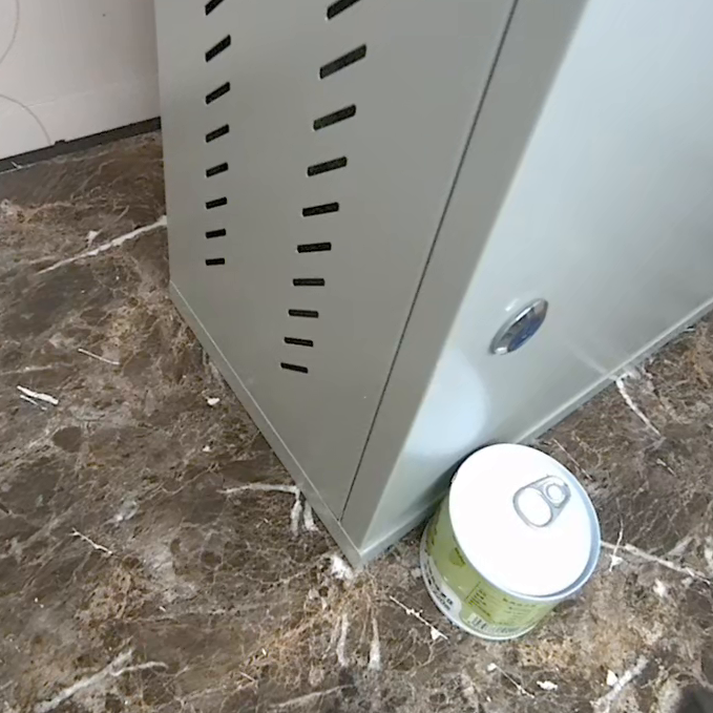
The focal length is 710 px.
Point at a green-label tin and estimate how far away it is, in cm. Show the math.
Position in the image: (508, 542)
Opposite edges: (444, 613), (567, 473)
Span in the image = √((567 − 444)² + (613 − 473)²) = 186 px
Real span ≈ 9.2 cm
Distance from the camera = focal length × real span ÷ span in the image = 710 × 9.2 ÷ 186 = 35.1 cm
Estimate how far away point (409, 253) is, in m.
0.23
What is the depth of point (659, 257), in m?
0.33
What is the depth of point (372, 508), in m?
0.34
